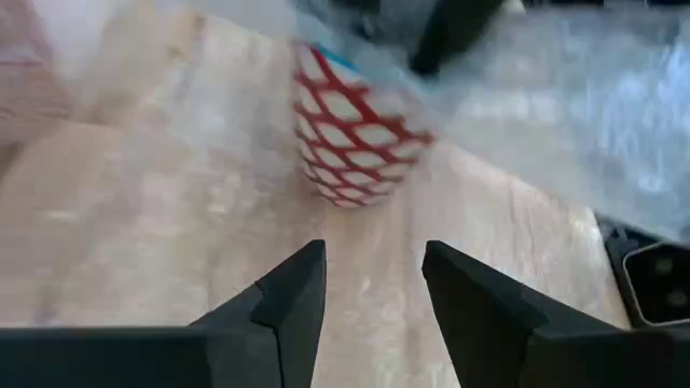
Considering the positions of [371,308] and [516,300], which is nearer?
[516,300]

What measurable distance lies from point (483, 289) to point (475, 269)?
1.2 centimetres

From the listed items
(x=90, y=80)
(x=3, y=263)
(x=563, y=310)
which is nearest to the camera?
(x=563, y=310)

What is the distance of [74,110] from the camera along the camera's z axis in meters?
0.197

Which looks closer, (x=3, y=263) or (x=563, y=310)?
(x=563, y=310)

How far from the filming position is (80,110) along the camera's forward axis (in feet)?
0.649

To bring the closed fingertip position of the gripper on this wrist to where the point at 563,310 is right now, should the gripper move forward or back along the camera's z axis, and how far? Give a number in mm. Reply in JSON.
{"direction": "back", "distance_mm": 46}

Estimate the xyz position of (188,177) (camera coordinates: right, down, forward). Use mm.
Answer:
(-87, -11, 189)

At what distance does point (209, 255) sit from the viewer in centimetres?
17.0

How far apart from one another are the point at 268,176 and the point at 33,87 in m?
0.133

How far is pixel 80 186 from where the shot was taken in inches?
6.84

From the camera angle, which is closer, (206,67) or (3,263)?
(3,263)

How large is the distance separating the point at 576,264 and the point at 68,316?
0.261 m

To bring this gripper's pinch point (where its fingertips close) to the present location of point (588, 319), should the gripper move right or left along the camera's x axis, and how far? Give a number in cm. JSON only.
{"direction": "right", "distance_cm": 3.2}

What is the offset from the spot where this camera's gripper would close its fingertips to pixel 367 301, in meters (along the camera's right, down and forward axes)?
(-0.001, 0.033, 0.065)

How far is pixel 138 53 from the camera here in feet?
0.751

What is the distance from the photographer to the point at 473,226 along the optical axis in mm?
211

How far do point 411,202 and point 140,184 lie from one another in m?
0.150

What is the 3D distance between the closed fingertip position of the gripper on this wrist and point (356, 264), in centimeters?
7.6

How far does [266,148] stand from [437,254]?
0.143m

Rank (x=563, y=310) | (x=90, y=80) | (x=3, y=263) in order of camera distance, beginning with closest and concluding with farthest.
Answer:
1. (x=563, y=310)
2. (x=3, y=263)
3. (x=90, y=80)

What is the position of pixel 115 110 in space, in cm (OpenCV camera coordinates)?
(-13.6, -5.1, 20.2)

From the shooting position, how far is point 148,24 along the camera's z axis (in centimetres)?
24.6

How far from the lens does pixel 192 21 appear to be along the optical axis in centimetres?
25.2

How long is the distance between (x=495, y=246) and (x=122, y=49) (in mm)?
270

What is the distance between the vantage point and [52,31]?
22.7 centimetres

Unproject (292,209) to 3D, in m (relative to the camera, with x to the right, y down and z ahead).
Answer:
(-0.030, 0.006, 0.192)
